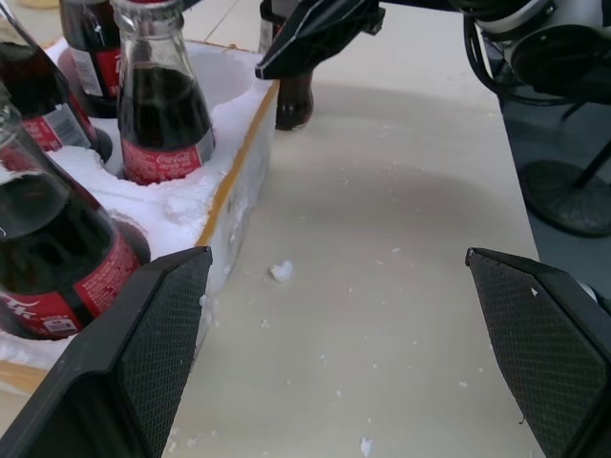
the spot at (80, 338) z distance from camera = 6.1 cm
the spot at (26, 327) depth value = 14.8 cm
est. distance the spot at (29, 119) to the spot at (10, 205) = 10.9 cm
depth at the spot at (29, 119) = 19.9 cm
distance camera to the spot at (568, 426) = 6.4 cm
